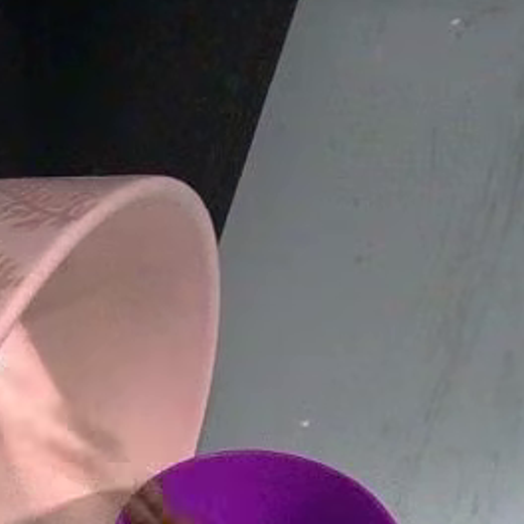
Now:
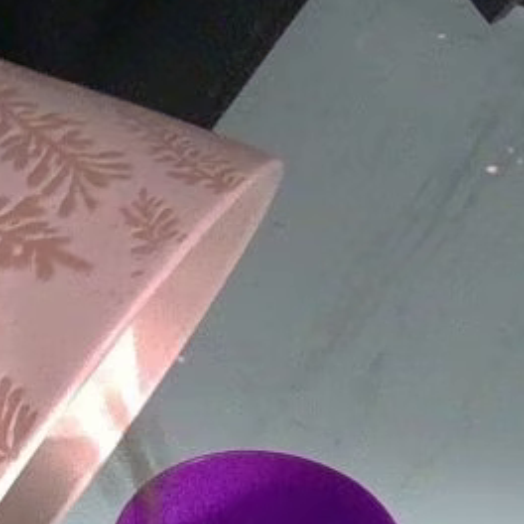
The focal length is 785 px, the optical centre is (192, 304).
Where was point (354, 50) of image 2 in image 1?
[373, 68]
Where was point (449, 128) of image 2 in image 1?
[496, 104]
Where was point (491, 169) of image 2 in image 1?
out of view
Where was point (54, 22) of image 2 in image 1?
out of view
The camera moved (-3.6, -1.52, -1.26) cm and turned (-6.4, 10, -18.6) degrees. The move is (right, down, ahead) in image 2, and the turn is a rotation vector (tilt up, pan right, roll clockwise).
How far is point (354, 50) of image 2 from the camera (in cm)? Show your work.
Same point in image 1: (373, 68)
Lens distortion: small
With the camera's turn undone = (373, 68) rotated by (6.4, -10, 18.6) degrees = (319, 29)
Disparity in x = 319 - 354 = -35 px
Pixels from centre = 319 - 192 = 127 px
Depth = (focal length · move right - pixels from centre · move ahead) / disparity = (785 · (-3.6) - 127 · (-1.26)) / (-35) = (-2826 - (-160.02)) / (-35) = -2665.98 / (-35) = 76.2 cm
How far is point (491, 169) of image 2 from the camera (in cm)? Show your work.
Same point in image 1: out of view, so can't triangulate
Depth ≈ 75.2 cm
